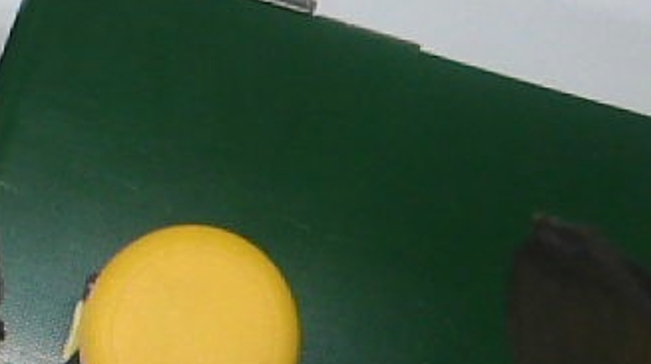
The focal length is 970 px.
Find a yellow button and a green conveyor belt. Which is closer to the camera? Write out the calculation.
Yellow button: at (190, 317), depth ≈ 16.7 cm
Green conveyor belt: at (160, 98), depth ≈ 25.9 cm
Depths: 16.7 < 25.9
Answer: yellow button
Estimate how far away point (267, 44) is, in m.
0.270
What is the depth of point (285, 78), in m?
0.267
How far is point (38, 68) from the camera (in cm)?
25.6
